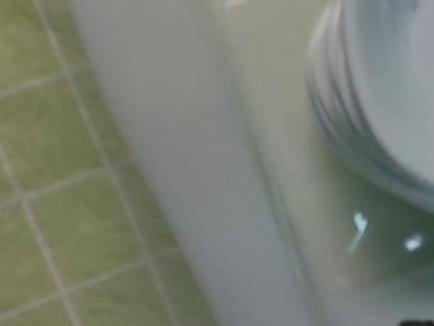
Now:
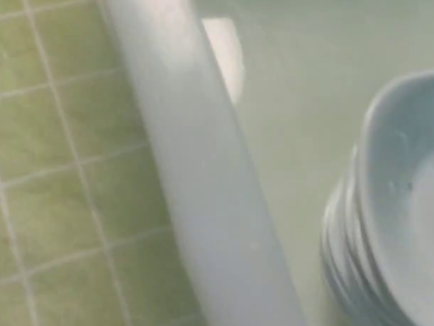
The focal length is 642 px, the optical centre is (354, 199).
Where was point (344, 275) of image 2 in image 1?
[327, 106]
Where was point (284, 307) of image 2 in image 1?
[225, 156]
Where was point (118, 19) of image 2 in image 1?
out of view
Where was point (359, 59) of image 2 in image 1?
out of view
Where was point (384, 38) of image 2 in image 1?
out of view
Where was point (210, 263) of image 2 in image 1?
[134, 104]
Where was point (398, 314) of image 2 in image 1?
[378, 154]
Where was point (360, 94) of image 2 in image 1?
out of view
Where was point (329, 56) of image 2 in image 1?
out of view
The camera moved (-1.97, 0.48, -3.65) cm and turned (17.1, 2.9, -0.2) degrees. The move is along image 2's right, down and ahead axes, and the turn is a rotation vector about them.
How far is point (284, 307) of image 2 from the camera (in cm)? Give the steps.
In image 1: (225, 156)
Lens distortion: small
Corrected for the turn = (225, 156) rotated by (-17.1, -2.9, 0.2) degrees = (187, 351)
Disparity in x = 187 - 284 = -97 px
Pixels from centre = 187 - 354 = -167 px
Depth = (focal length * move right - pixels from centre * move ahead) / disparity = (642 * (-1.97) - (-167) * (-3.65)) / (-97) = (-1264.74 - 609.55) / (-97) = -1874.29 / (-97) = 19.3 cm
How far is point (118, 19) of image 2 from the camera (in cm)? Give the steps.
In image 1: out of view, so can't triangulate
Depth by eye: about 22.1 cm
